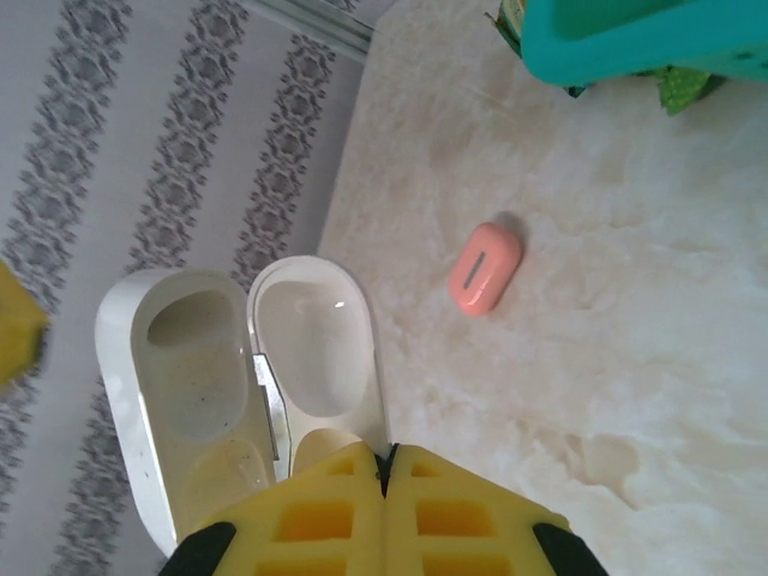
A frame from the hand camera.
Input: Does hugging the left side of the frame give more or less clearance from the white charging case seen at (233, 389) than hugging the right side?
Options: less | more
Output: less
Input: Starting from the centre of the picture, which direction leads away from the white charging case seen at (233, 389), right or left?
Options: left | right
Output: right
